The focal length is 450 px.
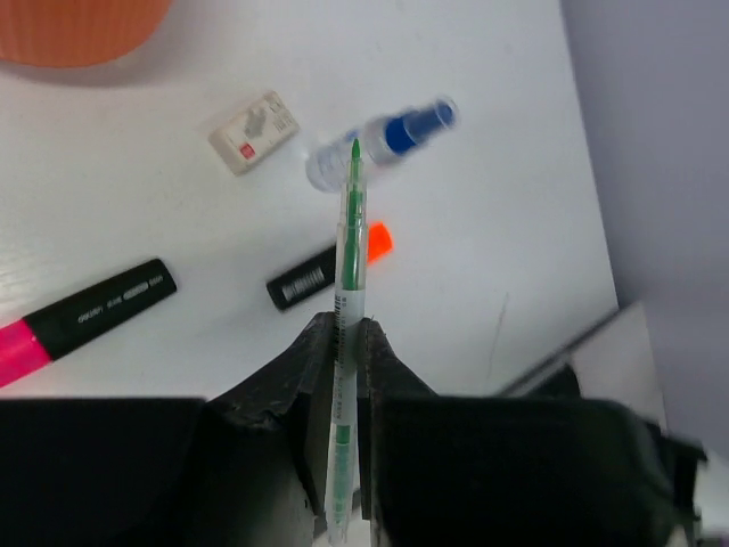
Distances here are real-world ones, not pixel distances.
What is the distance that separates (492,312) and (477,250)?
0.064m

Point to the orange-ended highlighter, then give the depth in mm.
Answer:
(326, 275), 319 mm

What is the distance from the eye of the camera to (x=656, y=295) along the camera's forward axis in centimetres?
58.7

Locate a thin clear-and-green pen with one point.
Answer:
(347,258)

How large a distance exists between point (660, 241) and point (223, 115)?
1.784ft

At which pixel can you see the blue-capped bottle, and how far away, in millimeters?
(381, 144), 262 millimeters

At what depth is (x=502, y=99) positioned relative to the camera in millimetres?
466

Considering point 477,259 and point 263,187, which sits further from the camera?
point 477,259

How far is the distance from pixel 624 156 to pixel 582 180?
75 millimetres

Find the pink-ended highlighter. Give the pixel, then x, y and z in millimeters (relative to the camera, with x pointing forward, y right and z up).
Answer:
[87,320], at (234, -146, -23)

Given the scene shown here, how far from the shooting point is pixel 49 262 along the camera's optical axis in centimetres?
23.7

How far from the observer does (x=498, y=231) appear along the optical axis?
452mm

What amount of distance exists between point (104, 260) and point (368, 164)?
164mm

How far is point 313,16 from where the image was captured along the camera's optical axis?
13.38 inches

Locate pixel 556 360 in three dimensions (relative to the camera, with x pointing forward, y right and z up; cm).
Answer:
(50.0, 21.5, -9.3)

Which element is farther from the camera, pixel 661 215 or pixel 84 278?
pixel 661 215

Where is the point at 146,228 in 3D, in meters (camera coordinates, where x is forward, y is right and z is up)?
(0.266, -0.130, 0.029)

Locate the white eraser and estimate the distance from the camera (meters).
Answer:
(253,131), 0.290 meters

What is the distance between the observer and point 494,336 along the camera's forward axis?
443mm

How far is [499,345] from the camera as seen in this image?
1.463 ft

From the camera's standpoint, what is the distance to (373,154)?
270 millimetres

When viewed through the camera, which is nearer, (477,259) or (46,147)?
(46,147)
